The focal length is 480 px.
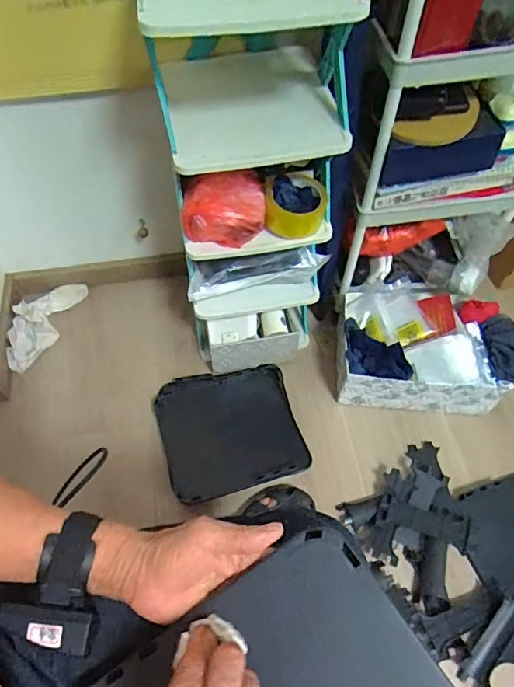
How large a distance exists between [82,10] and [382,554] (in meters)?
0.947

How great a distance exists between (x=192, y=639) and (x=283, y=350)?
0.688m

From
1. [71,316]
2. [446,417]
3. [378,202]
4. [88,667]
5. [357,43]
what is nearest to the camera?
[88,667]

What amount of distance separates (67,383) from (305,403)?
0.494 metres

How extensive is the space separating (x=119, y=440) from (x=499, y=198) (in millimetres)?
810

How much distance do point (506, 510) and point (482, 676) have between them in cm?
26.3

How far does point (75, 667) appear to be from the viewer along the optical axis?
1.107 ft

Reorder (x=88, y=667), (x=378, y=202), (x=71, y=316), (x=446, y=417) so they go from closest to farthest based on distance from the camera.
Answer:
(x=88, y=667) < (x=378, y=202) < (x=446, y=417) < (x=71, y=316)

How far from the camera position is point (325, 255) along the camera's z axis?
35.59 inches

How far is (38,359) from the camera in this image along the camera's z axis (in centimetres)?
100.3

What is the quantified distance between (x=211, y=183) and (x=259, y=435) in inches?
18.51

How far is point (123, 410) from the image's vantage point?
0.936 metres

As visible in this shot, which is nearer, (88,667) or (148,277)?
(88,667)

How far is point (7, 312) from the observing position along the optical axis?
3.421ft

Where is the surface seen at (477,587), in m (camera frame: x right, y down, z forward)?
(0.352, 0.393, 0.752)

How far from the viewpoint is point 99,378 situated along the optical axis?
0.987 metres

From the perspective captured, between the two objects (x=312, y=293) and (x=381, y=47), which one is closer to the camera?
(x=381, y=47)

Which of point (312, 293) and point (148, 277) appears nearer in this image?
point (312, 293)

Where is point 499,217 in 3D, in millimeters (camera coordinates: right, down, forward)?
(424, -217, 889)

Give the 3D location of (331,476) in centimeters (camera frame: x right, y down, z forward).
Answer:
(13.8, 25.4, 88.9)

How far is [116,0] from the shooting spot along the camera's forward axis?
710 mm

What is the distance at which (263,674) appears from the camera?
32.1 centimetres

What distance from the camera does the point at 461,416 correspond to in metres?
0.944
